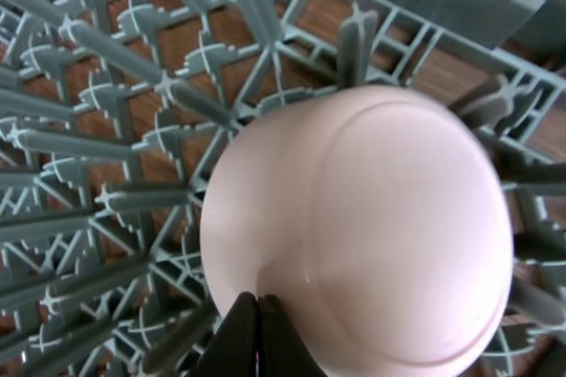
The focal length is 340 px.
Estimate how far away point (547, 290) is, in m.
0.173
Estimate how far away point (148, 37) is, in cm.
21.1
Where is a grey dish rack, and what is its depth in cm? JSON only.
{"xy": [47, 189], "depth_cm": 23.1}
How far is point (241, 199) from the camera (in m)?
0.109
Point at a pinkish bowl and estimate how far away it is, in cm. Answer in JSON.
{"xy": [363, 230], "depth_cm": 9.5}
